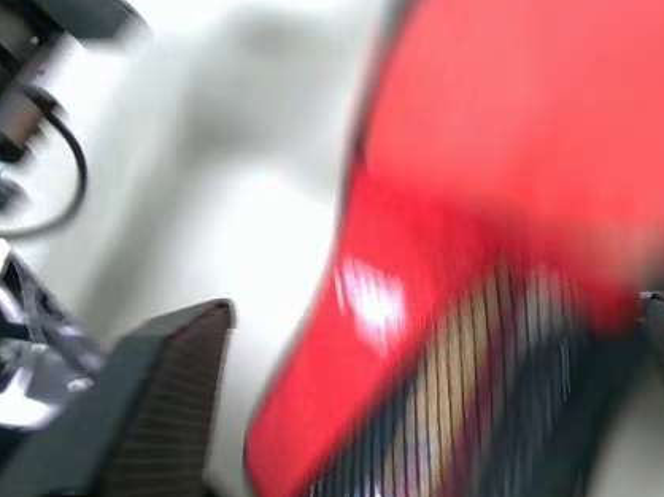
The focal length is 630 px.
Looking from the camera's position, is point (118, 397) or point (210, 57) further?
point (210, 57)

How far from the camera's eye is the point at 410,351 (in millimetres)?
178

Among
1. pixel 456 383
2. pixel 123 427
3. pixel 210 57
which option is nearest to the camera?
pixel 123 427

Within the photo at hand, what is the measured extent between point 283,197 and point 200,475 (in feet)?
0.708

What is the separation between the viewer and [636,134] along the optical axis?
17.0cm

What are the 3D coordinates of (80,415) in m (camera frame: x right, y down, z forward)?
(-0.027, 0.018, 0.068)

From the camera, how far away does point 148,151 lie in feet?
1.348

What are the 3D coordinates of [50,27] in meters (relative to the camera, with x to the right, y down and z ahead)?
(-0.117, -0.092, 0.270)

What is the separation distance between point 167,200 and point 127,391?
31.5cm

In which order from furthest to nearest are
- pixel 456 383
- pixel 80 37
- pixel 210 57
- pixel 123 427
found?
1. pixel 210 57
2. pixel 80 37
3. pixel 456 383
4. pixel 123 427

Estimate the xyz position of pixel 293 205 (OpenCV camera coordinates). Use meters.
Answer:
(-0.017, -0.019, 0.287)

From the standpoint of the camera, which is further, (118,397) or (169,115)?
(169,115)

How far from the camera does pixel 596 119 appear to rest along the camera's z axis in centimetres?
17.9

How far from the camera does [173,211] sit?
36.5 cm

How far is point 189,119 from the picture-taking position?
384mm

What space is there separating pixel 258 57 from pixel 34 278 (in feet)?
0.835

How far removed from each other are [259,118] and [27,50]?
0.358 feet

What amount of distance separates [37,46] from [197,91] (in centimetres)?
12.4

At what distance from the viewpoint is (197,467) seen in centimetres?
8.5

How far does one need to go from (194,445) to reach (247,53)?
1.022 ft

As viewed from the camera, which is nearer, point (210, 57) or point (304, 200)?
point (304, 200)

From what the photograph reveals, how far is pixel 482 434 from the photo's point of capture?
0.155m

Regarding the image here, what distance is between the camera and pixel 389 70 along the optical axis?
0.246 meters
